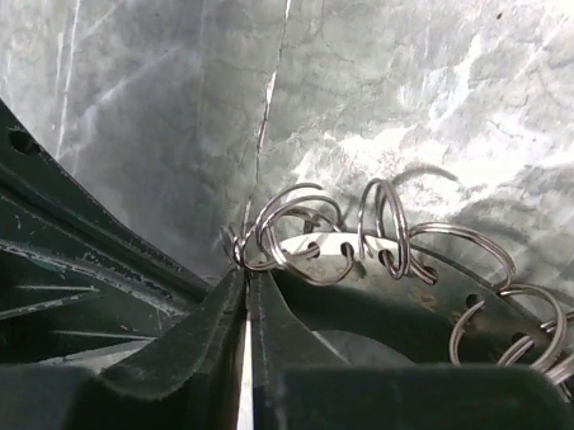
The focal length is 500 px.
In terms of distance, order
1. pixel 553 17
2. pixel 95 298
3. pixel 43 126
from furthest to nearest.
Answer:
pixel 43 126 > pixel 95 298 > pixel 553 17

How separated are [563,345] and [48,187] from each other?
0.131m

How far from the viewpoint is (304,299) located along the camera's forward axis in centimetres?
14.3

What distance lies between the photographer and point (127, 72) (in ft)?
0.643

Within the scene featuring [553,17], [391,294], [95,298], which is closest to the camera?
[553,17]

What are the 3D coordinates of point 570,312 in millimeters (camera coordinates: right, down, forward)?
(54, 19, 96)

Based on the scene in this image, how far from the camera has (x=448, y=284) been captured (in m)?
0.111

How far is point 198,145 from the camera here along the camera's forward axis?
6.72 inches

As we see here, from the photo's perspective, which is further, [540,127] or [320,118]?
[320,118]

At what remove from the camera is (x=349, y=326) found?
0.440 ft

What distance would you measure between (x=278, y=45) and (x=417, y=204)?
0.058 m

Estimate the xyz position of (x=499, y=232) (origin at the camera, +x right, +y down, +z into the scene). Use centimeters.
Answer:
(4.3, 0.4, 10.3)

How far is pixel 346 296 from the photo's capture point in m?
0.132

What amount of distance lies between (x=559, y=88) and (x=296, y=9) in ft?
0.222

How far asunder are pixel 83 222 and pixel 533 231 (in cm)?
11.2

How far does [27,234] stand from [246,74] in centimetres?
7.6

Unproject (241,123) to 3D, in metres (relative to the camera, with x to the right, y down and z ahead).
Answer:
(-0.014, -0.028, 0.153)

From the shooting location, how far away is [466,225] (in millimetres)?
108

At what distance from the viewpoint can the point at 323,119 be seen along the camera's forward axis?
130 mm

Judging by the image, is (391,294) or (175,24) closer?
(391,294)

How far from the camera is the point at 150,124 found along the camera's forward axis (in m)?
0.190

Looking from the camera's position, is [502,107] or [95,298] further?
[95,298]

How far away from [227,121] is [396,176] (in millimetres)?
63
